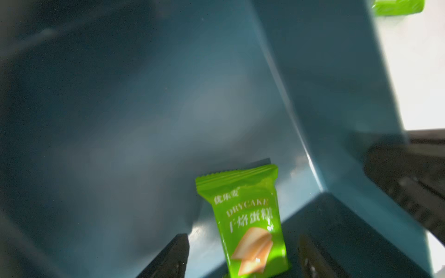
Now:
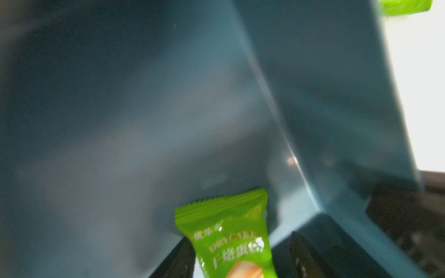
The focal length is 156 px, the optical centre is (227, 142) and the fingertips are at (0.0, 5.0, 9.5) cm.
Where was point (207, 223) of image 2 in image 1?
[225, 189]
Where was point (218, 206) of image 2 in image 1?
[234, 176]
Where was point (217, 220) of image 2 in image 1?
[233, 187]
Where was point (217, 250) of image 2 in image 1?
[233, 215]
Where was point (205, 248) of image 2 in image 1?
[222, 213]
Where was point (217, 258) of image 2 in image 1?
[233, 222]
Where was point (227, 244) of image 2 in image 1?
[242, 211]
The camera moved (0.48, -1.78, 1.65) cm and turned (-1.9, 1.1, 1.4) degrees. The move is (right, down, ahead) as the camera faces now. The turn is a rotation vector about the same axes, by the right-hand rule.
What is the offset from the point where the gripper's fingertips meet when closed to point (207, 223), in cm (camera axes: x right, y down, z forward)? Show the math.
Same point in image 1: (225, 189)
Lens distortion: small
Without the rotation = (225, 189) rotated by (1.9, -1.1, -1.4) degrees = (223, 183)
Parallax in y = 183 − 223 = -40 px
Pixels from centre = 183 − 142 = 41 px
Depth = (focal length × move down − pixels from centre × move ahead) / parallax = (156 × (-1.78) − 41 × 1.65) / (-40) = (-277.68 − 67.65) / (-40) = -345.33 / (-40) = 8.6 cm
Right of the camera ≈ -1.1 cm
Down from the camera ≈ 4.2 cm
Offset = (right, down, depth) − fingertips = (-1.1, 4.2, 8.6) − (0.0, 5.0, 9.5) = (-1.1, -0.8, -0.9) cm
Would the fingertips close on that exact spot? maybe
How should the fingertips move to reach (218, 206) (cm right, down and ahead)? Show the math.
Same point in image 1: (234, 176)
Lens distortion: small
Without the rotation = (234, 176) rotated by (1.9, -1.1, -1.4) degrees = (232, 170)
Parallax in y = 170 − 206 = -36 px
Pixels from centre = 170 − 142 = 28 px
Depth = (focal length × move down − pixels from centre × move ahead) / parallax = (156 × (-1.78) − 28 × 1.65) / (-36) = (-277.68 − 46.2) / (-36) = -323.88 / (-36) = 9.0 cm
Right of the camera ≈ -0.5 cm
Down from the camera ≈ 3.5 cm
Offset = (right, down, depth) − fingertips = (-0.5, 3.5, 9.0) − (0.0, 5.0, 9.5) = (-0.5, -1.5, -0.5) cm
Would the fingertips close on that exact spot? maybe
